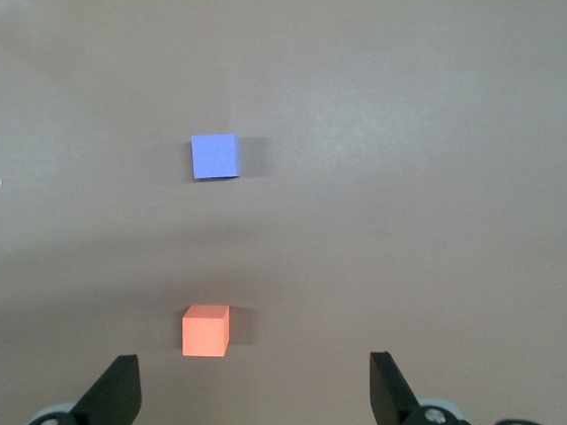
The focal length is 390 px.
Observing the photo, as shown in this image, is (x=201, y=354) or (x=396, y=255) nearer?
(x=201, y=354)

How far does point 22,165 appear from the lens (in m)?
0.603

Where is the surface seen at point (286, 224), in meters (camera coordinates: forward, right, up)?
(0.616, 0.004, -0.018)

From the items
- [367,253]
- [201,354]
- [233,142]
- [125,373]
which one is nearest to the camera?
[125,373]

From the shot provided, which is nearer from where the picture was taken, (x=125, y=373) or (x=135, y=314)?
(x=125, y=373)

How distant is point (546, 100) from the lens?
1.949 ft

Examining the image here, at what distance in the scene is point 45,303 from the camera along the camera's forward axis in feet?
2.063

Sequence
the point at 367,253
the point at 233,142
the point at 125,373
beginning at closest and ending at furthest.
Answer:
the point at 125,373 → the point at 233,142 → the point at 367,253

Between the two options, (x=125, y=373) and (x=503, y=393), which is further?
(x=503, y=393)

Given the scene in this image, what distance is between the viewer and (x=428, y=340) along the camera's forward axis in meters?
0.638

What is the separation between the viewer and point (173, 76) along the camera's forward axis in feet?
1.932

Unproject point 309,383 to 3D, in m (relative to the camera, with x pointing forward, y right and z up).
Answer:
(0.646, 0.043, -0.284)

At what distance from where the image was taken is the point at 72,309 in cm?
63.0

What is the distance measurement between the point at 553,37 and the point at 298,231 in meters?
0.478

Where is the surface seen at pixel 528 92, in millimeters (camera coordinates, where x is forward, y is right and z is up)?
(593, 370, 182)

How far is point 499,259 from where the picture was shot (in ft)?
2.042

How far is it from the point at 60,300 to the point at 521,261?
29.42 inches

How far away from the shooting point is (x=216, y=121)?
59.7cm

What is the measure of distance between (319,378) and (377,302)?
0.161 m

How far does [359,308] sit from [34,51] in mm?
638

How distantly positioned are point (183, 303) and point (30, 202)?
0.287 m

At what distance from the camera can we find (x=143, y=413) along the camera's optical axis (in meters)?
0.651

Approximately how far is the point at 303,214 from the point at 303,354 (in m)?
0.233
